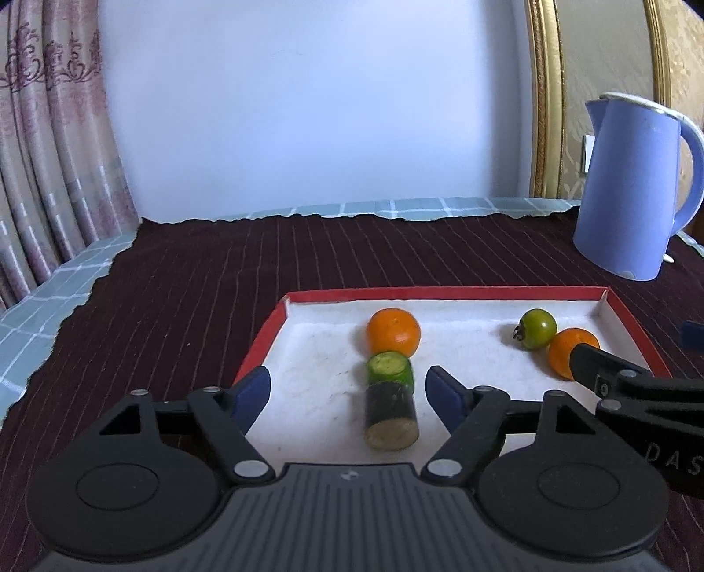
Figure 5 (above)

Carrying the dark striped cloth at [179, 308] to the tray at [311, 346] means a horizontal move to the right in the frame.
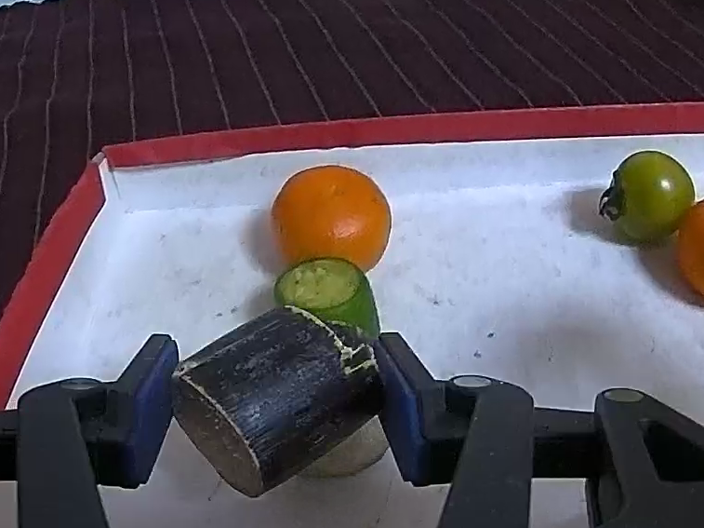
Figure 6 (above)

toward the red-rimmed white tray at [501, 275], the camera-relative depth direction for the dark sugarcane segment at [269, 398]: farther
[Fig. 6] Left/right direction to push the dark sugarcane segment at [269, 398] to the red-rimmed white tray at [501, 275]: right.
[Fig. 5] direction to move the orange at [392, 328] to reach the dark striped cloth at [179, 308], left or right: left
